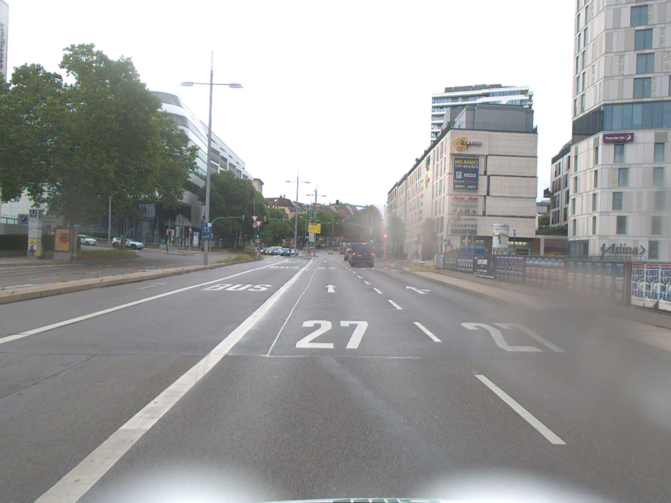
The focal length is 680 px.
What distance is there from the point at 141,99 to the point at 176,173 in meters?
22.4

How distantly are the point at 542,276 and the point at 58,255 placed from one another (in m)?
46.3

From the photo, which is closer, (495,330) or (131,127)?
(495,330)

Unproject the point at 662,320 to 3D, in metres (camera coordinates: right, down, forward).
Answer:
(6.46, 1.31, 13.21)

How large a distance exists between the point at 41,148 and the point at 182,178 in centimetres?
2395

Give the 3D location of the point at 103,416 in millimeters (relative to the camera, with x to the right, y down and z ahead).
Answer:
(-2112, 1430, 6236)

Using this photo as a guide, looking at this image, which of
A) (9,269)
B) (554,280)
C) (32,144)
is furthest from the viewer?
(32,144)

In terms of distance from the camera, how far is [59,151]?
53.4 meters

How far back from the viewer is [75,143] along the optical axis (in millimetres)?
54190

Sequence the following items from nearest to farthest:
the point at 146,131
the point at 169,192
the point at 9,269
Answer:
1. the point at 9,269
2. the point at 146,131
3. the point at 169,192

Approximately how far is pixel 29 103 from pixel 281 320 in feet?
147

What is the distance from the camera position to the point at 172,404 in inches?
259

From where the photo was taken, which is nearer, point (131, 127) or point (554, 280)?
point (554, 280)

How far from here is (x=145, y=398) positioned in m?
6.79

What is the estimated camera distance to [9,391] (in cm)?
726

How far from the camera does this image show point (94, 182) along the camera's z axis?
5541 centimetres

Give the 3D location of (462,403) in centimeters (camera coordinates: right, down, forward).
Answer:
(129, 146, 683)

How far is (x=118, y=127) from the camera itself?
5345 cm

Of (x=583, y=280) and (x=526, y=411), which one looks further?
(x=583, y=280)

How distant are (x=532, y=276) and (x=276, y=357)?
14.1 m

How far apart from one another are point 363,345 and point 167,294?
1171 centimetres

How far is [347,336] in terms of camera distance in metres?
11.9

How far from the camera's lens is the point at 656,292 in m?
13.5
